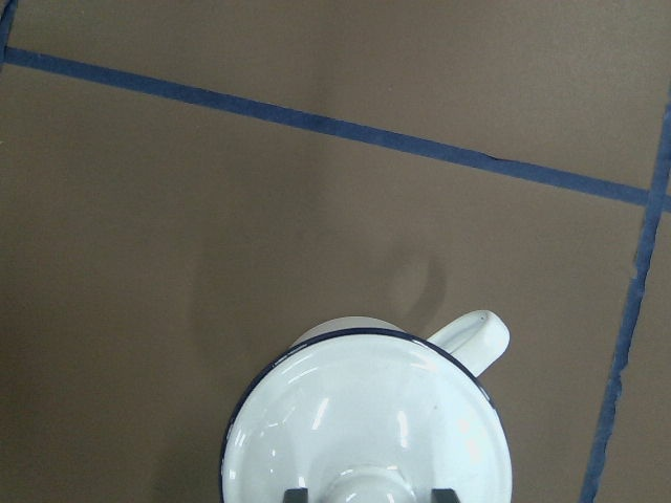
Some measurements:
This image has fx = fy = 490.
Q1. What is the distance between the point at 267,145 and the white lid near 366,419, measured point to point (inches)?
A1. 6.8

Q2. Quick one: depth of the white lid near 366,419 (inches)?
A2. 6.5

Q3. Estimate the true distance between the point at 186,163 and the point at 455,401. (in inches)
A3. 7.9

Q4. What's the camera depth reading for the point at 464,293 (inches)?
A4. 11.0

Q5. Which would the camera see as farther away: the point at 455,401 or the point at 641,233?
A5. point at 641,233

